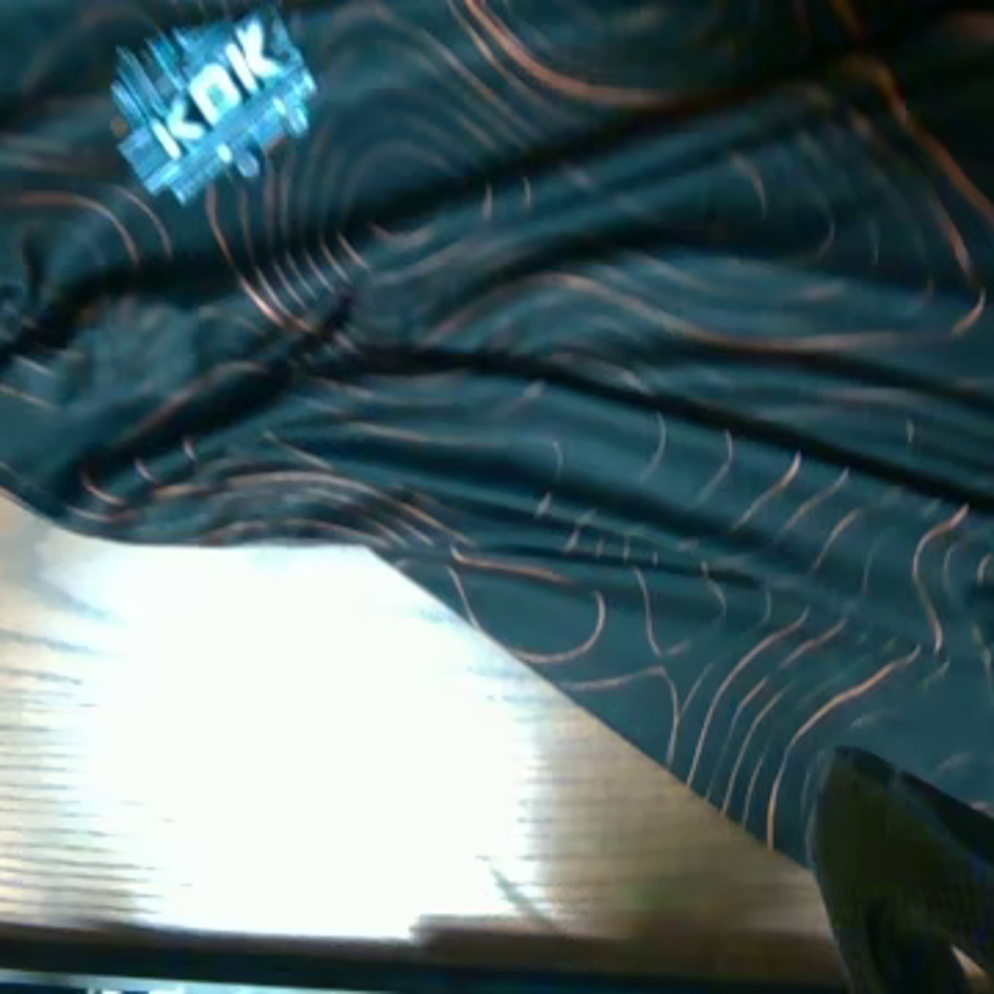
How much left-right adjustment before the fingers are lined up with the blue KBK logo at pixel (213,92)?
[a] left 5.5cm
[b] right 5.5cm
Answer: a
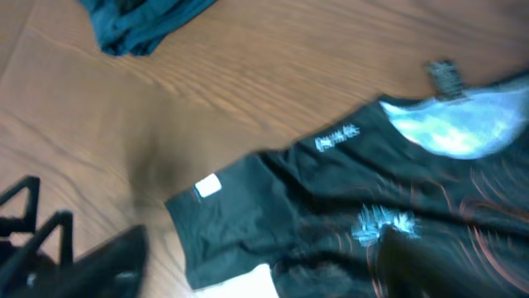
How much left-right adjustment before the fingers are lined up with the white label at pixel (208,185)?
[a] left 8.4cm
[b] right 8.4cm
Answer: a
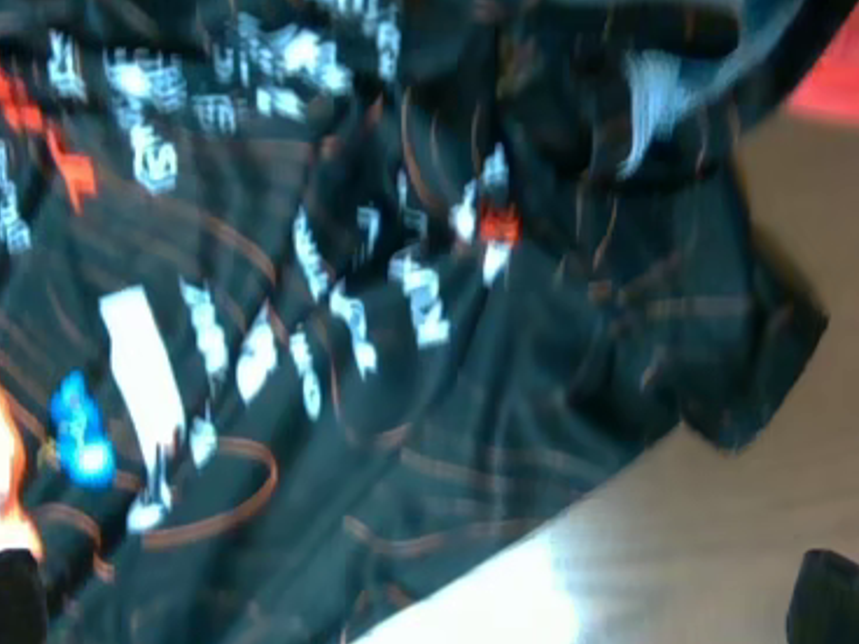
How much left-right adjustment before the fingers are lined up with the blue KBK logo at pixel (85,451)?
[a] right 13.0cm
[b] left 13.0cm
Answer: b
